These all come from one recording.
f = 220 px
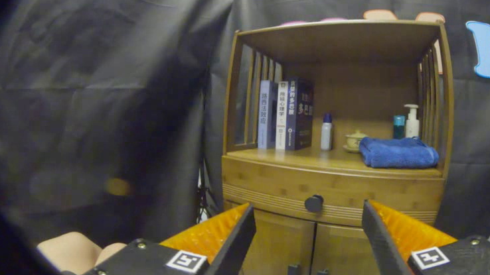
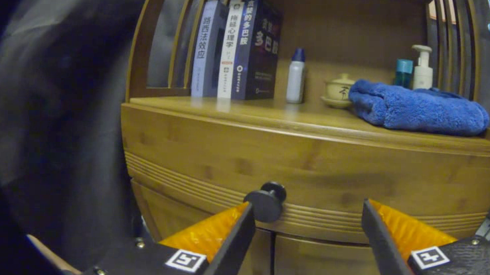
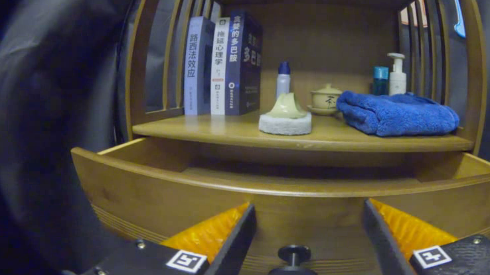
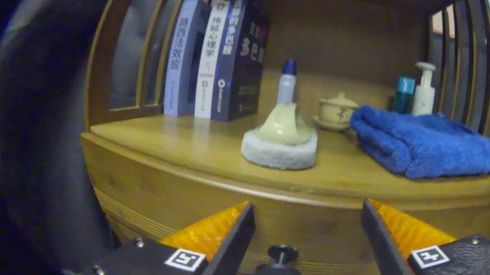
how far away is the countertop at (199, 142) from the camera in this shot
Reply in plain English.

Roughly 24.8 centimeters.

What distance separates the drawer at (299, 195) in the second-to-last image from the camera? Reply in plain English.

Estimated at 14.5 centimeters.

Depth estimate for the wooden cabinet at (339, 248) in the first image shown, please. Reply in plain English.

The camera is 41.6 centimeters from the wooden cabinet at (339, 248) in the first image shown.

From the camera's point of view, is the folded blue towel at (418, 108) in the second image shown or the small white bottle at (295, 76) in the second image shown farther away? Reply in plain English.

The small white bottle sits farther back.

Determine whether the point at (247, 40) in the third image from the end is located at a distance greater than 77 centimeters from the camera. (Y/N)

N

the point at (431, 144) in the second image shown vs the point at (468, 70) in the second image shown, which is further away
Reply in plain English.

The point at (468, 70) in the second image shown.

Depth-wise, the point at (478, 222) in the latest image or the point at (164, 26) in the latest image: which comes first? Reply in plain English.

Pretty sure it's the point at (478, 222) in the latest image.

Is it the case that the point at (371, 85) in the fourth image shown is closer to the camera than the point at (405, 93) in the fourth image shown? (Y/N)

N

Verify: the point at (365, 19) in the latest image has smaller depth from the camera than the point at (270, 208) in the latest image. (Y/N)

N

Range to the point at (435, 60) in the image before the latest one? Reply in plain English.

The camera is 27.5 centimeters from the point at (435, 60) in the image before the latest one.

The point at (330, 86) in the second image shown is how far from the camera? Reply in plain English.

Maybe 39.8 centimeters.

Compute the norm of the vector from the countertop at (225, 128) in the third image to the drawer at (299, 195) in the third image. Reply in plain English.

It's about 19.6 centimeters.

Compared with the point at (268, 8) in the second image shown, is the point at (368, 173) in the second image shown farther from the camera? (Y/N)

N

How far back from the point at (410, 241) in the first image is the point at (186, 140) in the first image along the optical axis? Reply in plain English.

by 79.1 centimeters

